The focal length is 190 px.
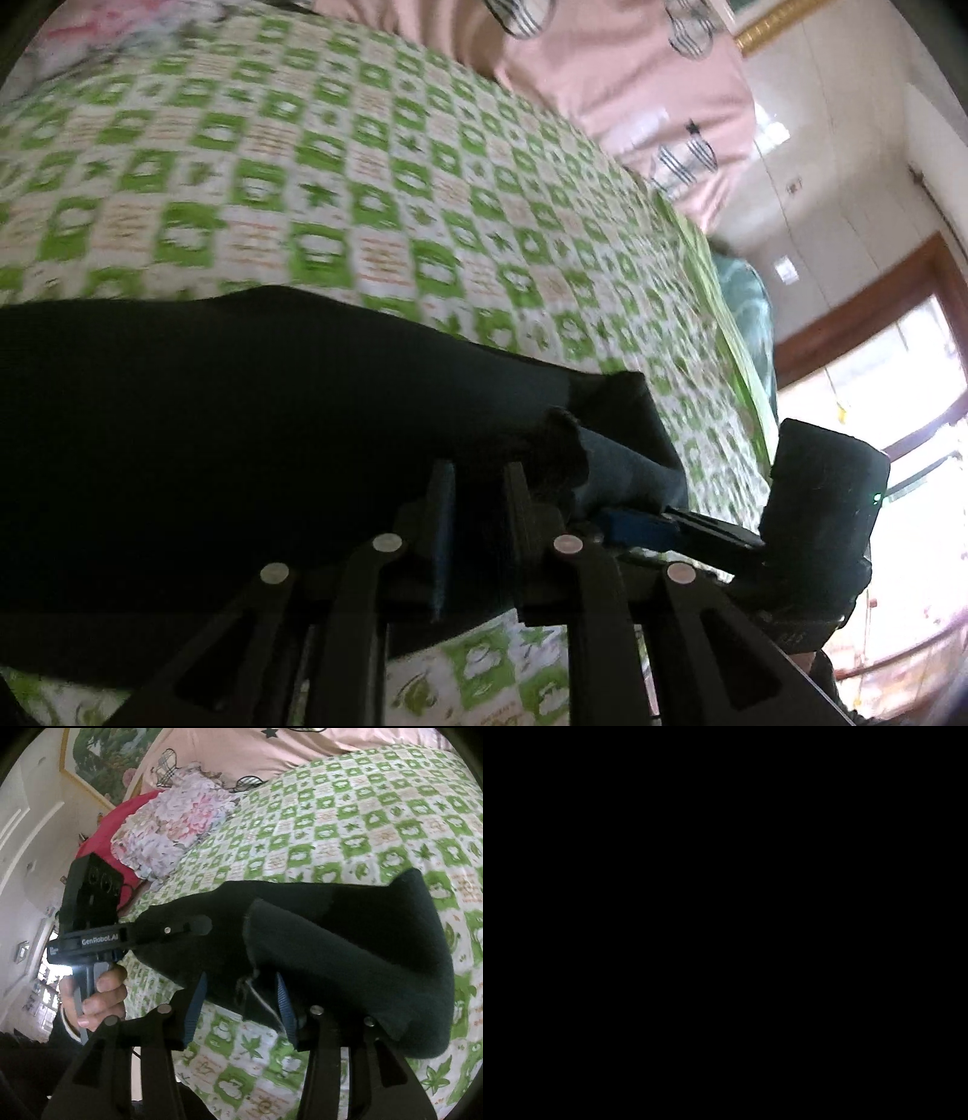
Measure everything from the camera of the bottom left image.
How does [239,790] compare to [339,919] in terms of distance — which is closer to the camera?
[339,919]

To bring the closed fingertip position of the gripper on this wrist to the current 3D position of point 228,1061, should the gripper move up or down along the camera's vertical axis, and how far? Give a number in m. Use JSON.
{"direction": "down", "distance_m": 0.097}

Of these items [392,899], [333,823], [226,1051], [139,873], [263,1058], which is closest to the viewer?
[392,899]

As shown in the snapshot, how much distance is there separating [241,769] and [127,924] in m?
0.568

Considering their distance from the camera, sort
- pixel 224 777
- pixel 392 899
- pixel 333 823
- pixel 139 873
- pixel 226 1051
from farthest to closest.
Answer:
pixel 139 873 → pixel 224 777 → pixel 333 823 → pixel 226 1051 → pixel 392 899

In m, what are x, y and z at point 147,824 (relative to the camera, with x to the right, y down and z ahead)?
(-0.304, -0.342, 0.490)

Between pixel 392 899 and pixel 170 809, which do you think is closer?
pixel 392 899

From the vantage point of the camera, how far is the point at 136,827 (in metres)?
0.494

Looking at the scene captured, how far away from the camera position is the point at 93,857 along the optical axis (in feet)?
0.437

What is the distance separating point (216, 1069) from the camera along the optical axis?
14.8 centimetres

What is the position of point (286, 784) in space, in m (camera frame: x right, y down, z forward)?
(0.115, -0.352, 0.348)

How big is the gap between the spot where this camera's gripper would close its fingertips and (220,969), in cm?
7.5

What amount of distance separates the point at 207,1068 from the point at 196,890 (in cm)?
32.9

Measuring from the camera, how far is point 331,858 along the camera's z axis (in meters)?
0.196

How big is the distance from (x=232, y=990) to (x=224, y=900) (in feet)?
0.401

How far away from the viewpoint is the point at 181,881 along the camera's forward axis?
463mm

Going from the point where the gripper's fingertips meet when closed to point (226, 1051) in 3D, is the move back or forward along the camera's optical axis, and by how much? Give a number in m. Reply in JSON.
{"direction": "forward", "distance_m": 0.028}

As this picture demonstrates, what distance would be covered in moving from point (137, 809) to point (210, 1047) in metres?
0.731

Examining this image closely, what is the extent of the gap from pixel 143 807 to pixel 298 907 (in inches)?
25.93

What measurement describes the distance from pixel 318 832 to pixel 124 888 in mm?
595

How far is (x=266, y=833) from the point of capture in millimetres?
317

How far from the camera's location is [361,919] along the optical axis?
0.122 m

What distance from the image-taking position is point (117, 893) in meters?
0.194

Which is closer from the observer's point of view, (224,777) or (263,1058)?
(263,1058)

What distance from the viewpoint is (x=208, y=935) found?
0.236m

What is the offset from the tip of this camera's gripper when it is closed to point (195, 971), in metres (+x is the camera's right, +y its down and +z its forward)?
(-0.057, 0.020, 0.094)

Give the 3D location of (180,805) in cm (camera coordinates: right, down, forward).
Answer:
(-19.0, -39.0, 48.0)
